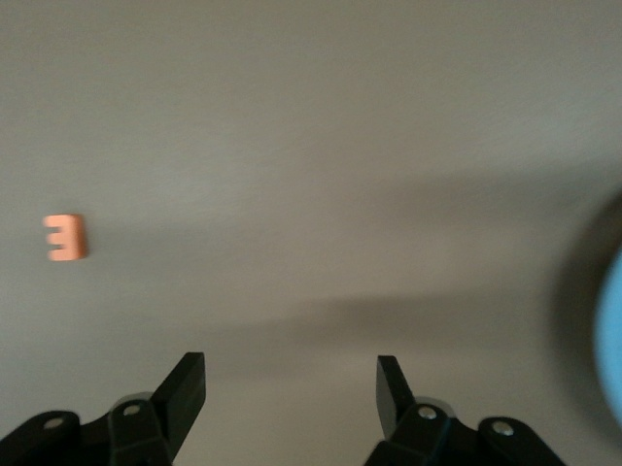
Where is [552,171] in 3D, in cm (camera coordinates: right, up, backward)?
(13.8, 3.8, -21.6)

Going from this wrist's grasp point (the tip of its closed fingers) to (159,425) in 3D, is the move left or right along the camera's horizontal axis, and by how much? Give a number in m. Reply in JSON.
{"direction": "left", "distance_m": 0.032}

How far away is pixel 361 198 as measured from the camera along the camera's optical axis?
0.233 m

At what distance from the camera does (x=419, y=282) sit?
0.235m

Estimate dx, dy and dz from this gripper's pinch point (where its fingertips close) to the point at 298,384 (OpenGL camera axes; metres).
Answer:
(0.000, -0.038, -0.090)

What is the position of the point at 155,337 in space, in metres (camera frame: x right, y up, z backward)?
(-0.112, -0.071, -0.264)

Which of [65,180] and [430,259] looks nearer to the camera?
[430,259]

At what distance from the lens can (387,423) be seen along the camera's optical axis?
13.0 centimetres

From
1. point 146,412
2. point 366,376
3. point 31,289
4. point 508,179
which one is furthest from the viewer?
point 31,289

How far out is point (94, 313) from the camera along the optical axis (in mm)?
268

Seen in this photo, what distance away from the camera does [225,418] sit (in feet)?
0.867

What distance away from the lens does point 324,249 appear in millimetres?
240

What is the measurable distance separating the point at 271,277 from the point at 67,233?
0.145m

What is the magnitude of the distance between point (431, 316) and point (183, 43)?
0.233m

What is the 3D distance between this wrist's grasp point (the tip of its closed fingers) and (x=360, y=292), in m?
0.090

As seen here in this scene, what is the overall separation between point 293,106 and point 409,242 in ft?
0.361

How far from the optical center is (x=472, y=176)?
22.2 centimetres

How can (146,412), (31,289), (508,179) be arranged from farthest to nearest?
(31,289)
(508,179)
(146,412)

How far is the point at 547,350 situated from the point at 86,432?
0.242 m

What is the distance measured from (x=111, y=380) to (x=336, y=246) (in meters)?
0.193

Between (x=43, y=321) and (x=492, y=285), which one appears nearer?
(x=492, y=285)

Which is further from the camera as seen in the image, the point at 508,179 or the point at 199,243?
the point at 199,243

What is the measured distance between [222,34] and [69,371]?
262mm

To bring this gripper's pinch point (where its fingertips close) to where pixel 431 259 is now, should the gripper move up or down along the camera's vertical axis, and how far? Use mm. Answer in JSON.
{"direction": "up", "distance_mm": 48}

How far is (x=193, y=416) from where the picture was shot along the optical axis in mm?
141

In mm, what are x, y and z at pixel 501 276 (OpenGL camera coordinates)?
(113, -24, -227)

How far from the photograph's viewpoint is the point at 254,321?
25.2 centimetres
